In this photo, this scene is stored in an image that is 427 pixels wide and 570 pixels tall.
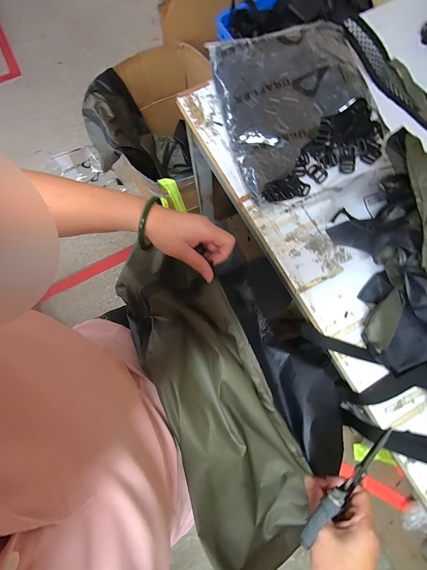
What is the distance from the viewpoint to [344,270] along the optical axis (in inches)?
15.85

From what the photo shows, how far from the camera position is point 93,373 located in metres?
0.239

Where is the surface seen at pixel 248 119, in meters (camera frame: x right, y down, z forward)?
(0.062, -0.290, 0.425)

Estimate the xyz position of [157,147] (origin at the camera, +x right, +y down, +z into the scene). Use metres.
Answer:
(-0.236, -0.576, 1.018)

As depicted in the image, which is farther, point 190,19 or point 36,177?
point 190,19

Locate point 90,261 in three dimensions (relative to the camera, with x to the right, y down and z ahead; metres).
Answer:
(-0.597, -0.115, 1.179)

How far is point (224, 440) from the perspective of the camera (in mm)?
317

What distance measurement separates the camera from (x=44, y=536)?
0.154m

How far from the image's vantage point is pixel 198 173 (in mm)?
668

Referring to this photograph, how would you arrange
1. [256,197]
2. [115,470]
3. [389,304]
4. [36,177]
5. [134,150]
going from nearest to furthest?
[115,470] → [36,177] → [389,304] → [256,197] → [134,150]

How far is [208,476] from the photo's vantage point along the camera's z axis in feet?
1.008

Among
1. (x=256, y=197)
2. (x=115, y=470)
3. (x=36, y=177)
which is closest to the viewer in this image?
(x=115, y=470)

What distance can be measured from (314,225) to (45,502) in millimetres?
461

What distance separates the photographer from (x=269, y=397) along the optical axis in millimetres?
337

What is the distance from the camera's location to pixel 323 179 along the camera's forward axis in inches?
17.23

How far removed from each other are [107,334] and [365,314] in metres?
0.415

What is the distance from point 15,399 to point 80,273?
110.8 centimetres

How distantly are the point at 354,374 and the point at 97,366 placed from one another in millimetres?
356

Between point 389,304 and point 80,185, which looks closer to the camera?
point 80,185

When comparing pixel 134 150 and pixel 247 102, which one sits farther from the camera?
pixel 134 150

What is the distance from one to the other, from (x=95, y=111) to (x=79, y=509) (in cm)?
98.0

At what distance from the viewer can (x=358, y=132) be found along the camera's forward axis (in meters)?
0.434

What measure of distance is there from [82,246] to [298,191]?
113.6 cm
